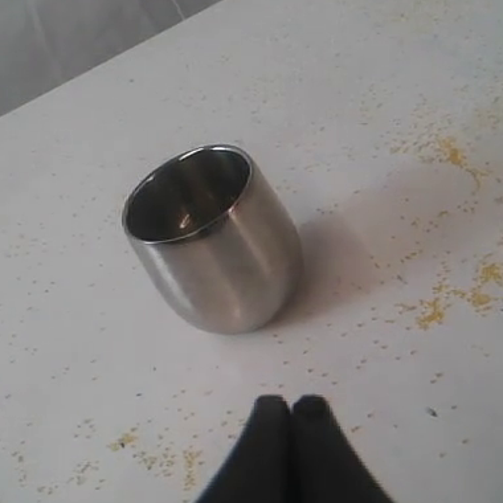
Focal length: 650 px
(1) I need the width of the small steel cup. Give it in millimetres.
Solution: 69 millimetres
